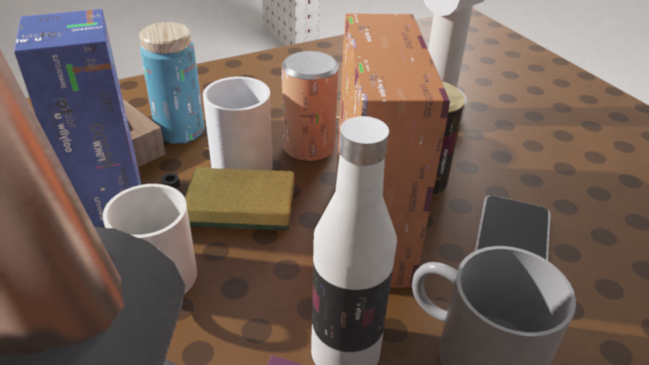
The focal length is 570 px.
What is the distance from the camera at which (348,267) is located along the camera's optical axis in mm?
392

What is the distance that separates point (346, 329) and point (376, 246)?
3.31 inches

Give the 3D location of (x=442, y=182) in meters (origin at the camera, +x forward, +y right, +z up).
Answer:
(0.657, 0.136, 0.000)

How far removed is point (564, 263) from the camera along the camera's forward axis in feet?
1.932

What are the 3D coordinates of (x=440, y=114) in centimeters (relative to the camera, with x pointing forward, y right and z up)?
(43.4, 8.8, 5.2)

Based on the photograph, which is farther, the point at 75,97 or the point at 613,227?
the point at 613,227

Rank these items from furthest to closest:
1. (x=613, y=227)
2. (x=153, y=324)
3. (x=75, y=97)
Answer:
1. (x=613, y=227)
2. (x=75, y=97)
3. (x=153, y=324)

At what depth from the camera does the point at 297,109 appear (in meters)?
0.665

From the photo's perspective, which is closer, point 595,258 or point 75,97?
point 75,97

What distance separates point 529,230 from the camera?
615mm

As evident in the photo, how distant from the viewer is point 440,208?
65.1 centimetres

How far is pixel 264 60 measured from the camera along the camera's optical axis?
0.925 m

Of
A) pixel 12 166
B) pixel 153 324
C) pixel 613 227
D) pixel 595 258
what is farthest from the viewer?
pixel 613 227

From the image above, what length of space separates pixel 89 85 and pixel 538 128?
1.895 feet

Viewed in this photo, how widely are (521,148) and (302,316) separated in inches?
15.52

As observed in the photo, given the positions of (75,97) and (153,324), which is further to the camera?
(75,97)

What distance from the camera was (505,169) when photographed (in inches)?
28.10

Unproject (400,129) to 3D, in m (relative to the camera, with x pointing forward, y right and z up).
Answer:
(0.441, 0.059, 0.041)

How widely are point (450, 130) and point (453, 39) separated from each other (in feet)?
0.524

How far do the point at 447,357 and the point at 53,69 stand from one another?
41.8 cm

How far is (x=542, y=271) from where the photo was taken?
0.470m

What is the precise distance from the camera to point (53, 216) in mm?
263

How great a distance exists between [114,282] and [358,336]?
0.201m
